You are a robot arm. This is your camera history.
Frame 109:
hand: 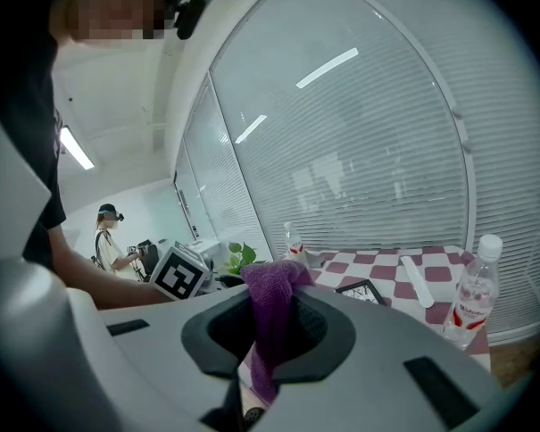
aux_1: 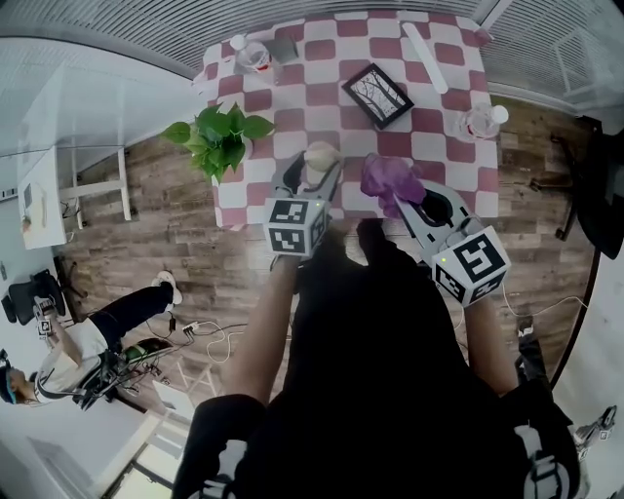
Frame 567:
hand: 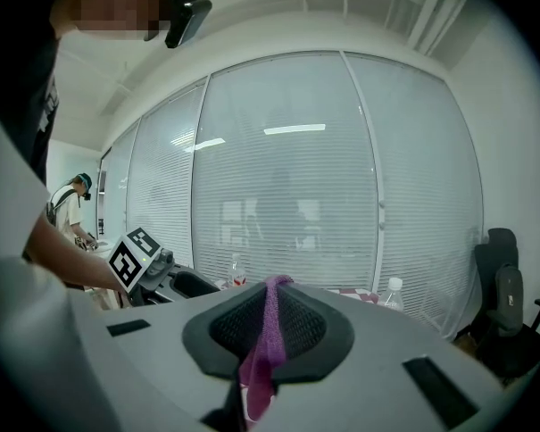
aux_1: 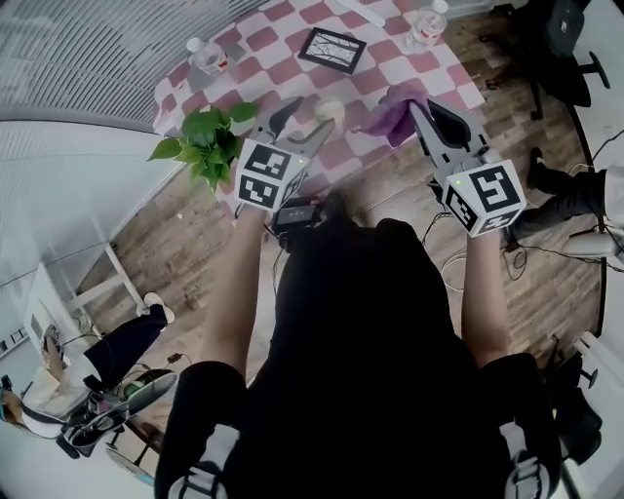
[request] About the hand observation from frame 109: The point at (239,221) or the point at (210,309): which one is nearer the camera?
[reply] the point at (210,309)
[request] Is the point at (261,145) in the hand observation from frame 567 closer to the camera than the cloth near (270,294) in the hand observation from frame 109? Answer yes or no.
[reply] no
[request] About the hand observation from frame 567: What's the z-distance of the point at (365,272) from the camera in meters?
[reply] 0.58 m
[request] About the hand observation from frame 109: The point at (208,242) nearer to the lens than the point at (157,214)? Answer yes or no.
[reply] yes
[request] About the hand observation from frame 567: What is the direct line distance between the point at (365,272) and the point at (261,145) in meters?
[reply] 0.89 m
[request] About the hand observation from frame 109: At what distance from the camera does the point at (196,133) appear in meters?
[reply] 1.30 m
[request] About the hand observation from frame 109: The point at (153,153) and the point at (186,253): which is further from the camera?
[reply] the point at (153,153)
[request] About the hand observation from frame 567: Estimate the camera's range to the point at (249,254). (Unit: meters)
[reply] 0.74 m
